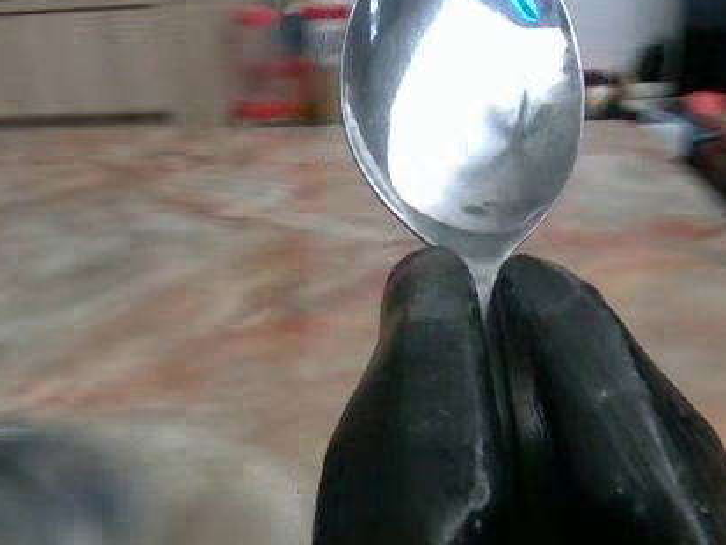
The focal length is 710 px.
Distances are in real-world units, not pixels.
Euclidean distance the point at (x=674, y=239) to the point at (x=312, y=215): 11 inches
measured depth of the point at (x=674, y=239): 19 inches
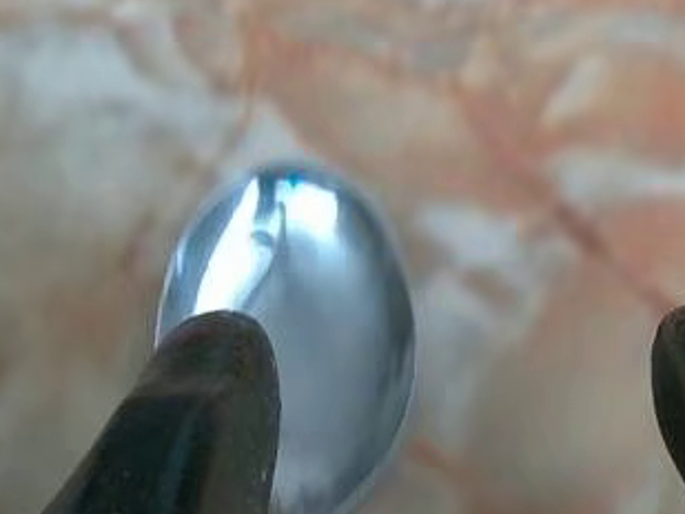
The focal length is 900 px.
Euclidean distance the point at (x=593, y=379) to the point at (x=479, y=286): 1 inch
measured depth of the point at (x=615, y=488): 5 inches
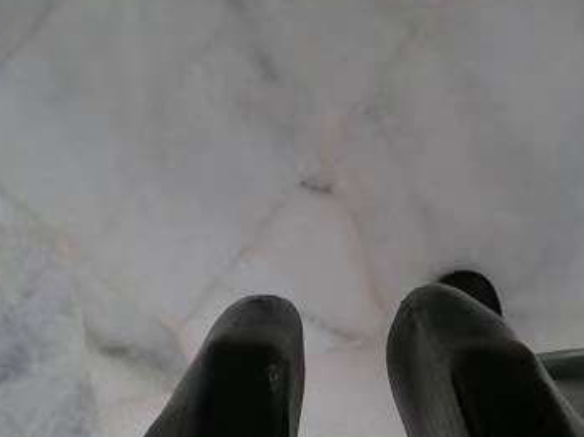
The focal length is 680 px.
Euclidean distance the point at (x=360, y=319) to the point at (x=248, y=255): 5 inches
measured depth of the point at (x=416, y=58): 26 inches
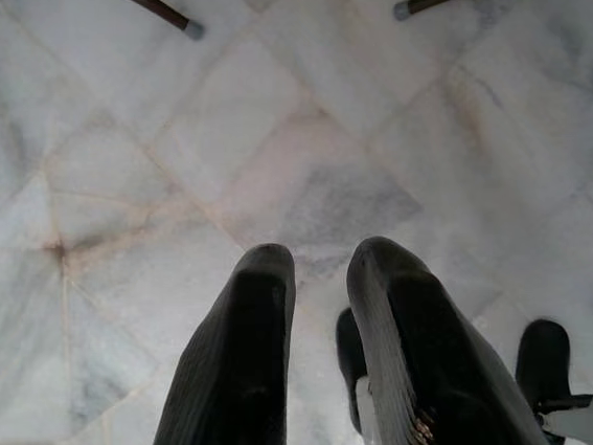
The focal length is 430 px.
Euclidean distance the point at (x=322, y=426) to the point at (x=420, y=146): 18 inches
measured depth of the point at (x=176, y=5): 27 inches
